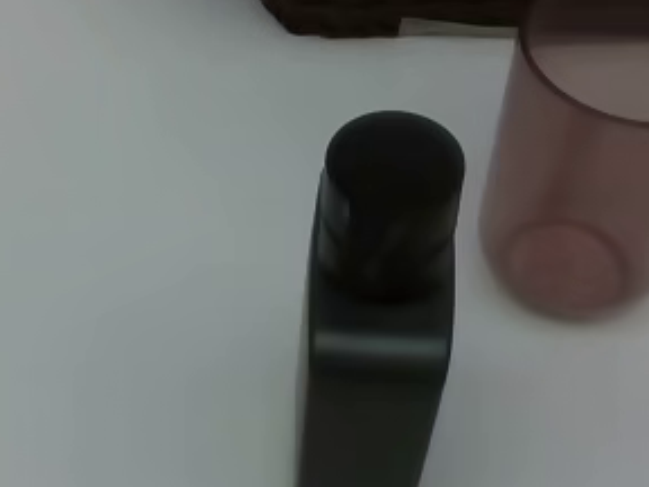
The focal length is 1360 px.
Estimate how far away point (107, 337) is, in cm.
42.8
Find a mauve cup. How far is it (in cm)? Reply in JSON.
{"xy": [641, 71], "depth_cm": 40.0}
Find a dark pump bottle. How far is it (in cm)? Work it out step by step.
Position in the image: (379, 262)
Endpoints: (306, 326), (452, 337)
Span in pixels = sqrt((452 - 306)^2 + (337 - 326)^2) = 146 px
Real span: about 3.4 cm
Depth = focal length * real span / span in pixels = 1360 * 3.4 / 146 = 31.7 cm
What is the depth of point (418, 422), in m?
0.328
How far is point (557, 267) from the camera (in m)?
0.416
